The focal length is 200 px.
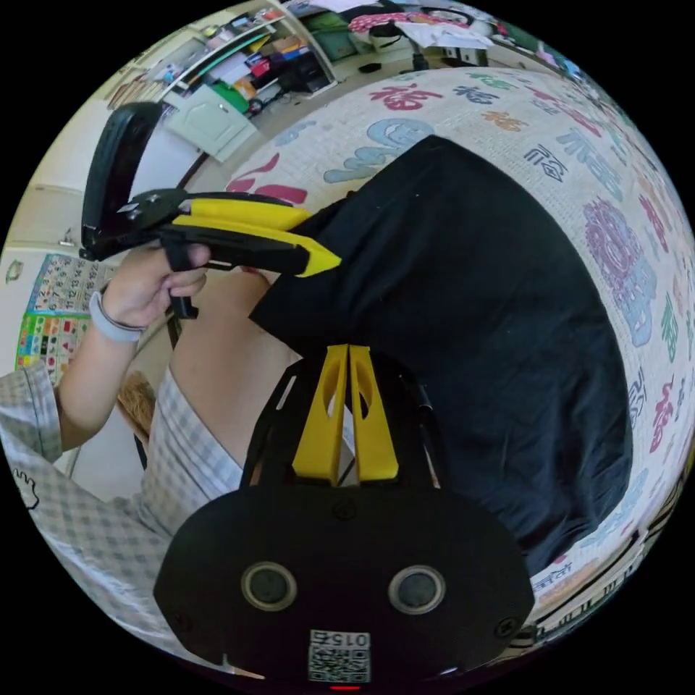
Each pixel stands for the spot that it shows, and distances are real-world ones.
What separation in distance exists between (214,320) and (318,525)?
0.743 feet

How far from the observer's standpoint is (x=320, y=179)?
0.239 meters

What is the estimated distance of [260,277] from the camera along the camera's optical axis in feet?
0.738

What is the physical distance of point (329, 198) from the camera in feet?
0.771

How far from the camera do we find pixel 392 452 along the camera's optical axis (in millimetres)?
63

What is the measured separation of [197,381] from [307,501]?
0.198 meters

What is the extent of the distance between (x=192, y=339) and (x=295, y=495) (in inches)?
8.79

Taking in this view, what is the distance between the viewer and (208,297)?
0.210 meters

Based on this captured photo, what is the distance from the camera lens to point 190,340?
0.190m

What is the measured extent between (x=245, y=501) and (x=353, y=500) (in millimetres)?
30

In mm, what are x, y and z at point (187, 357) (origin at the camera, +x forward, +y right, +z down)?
(183, -177, 7)

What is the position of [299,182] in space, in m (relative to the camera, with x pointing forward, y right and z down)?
(0.245, -0.077, -0.259)

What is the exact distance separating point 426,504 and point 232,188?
1.544 feet

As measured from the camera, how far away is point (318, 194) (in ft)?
0.782

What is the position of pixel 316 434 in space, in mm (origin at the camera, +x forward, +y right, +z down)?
(70, -12, 30)

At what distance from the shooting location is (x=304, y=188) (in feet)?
0.798

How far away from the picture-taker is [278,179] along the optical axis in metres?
0.252

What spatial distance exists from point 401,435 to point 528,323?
18.5cm
